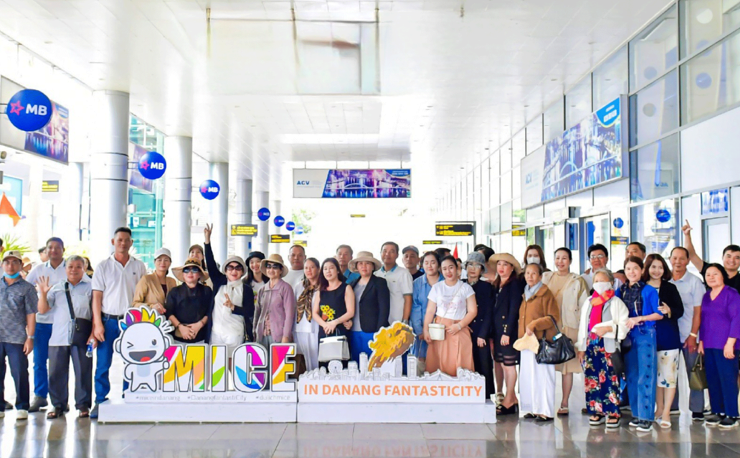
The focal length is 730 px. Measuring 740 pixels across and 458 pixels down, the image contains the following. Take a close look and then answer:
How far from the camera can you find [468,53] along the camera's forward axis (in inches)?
513

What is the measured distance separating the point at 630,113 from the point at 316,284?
799 cm

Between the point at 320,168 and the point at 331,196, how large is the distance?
2.71 metres

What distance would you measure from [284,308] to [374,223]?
45785mm

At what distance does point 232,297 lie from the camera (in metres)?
7.03

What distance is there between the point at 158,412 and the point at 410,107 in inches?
489

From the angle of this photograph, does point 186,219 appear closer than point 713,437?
No

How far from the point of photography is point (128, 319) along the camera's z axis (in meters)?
6.60

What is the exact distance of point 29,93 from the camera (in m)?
9.84

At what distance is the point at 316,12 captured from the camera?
10584mm

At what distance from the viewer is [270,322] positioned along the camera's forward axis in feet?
23.0

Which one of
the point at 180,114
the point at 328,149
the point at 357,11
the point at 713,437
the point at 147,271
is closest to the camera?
the point at 713,437

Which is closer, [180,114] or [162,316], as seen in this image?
[162,316]

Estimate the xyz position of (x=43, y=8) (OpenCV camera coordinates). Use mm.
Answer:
(-4875, -3298, 10798)

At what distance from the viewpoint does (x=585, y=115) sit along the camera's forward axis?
15214 millimetres

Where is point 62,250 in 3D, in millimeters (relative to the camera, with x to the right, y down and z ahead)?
(-3103, 221, 7260)

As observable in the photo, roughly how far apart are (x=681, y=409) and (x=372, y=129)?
45.7 feet

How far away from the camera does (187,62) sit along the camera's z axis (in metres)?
13.7

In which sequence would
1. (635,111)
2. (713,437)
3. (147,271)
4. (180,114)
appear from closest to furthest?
(713,437) < (147,271) < (635,111) < (180,114)

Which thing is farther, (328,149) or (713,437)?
(328,149)

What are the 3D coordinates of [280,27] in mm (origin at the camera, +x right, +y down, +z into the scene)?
(-1288, -2896, 10439)

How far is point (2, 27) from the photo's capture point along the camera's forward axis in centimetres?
1174

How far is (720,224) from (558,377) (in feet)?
9.58
